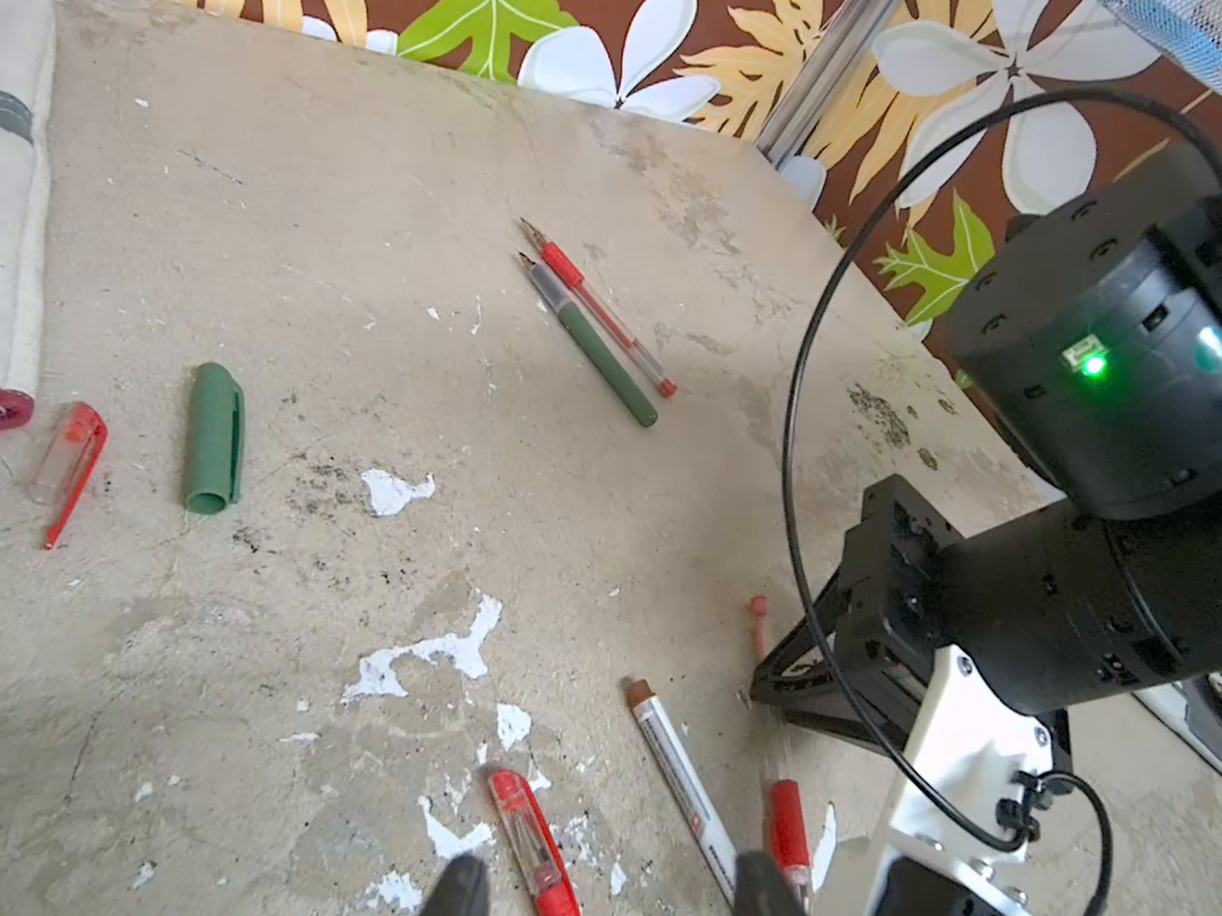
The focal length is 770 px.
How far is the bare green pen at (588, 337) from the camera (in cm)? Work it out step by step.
Physical size ≈ 12.0 cm
Edges: (525, 254), (653, 424)
Size in pixels = sqrt((653 - 525)^2 + (424 - 254)^2) = 213 px
Distance from the camera = focal length * physical size / size in pixels = 770 * 12.0 / 213 = 43.4 cm
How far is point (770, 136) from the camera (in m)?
0.845
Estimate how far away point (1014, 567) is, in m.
0.241
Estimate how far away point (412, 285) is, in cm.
38.8
